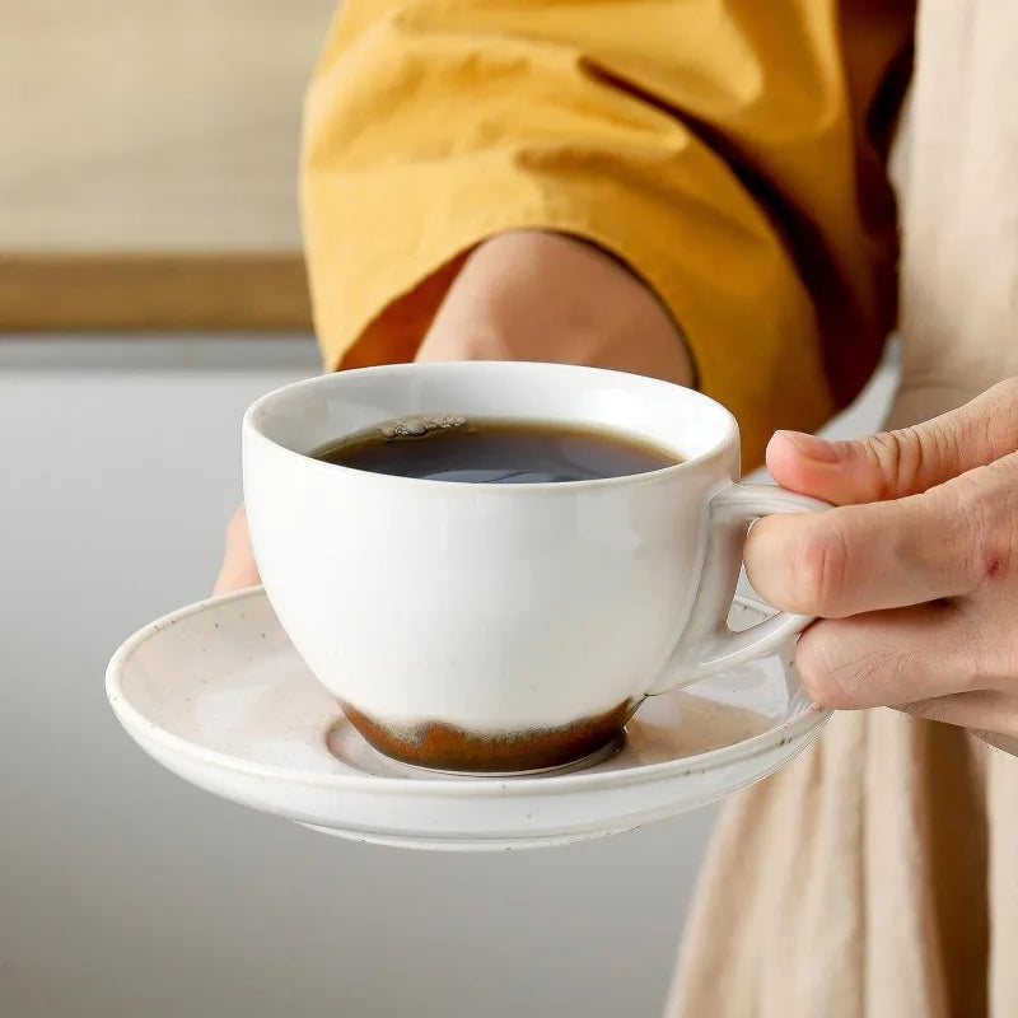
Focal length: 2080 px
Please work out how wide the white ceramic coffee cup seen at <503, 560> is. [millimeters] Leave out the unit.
111
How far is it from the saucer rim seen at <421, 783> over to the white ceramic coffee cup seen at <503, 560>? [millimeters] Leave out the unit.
46
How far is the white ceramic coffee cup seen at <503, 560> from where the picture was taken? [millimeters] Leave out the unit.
397
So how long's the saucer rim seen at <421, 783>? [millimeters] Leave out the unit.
136
